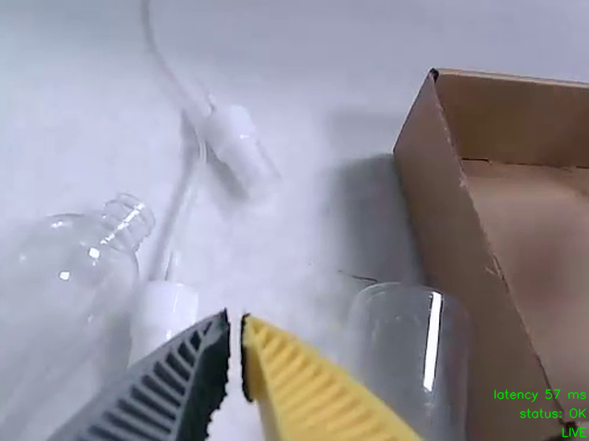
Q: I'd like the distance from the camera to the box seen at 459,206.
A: 216 mm
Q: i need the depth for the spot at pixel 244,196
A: 242 mm
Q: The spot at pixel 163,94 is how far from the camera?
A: 272 mm
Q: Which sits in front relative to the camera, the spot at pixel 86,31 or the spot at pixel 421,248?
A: the spot at pixel 421,248
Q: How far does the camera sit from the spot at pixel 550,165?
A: 286 mm
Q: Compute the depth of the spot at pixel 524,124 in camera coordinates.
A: 258 mm
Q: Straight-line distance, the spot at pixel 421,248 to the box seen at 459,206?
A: 32 mm
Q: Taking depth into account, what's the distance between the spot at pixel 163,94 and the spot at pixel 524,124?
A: 178 mm
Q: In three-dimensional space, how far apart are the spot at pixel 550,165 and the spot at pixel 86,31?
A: 261 mm
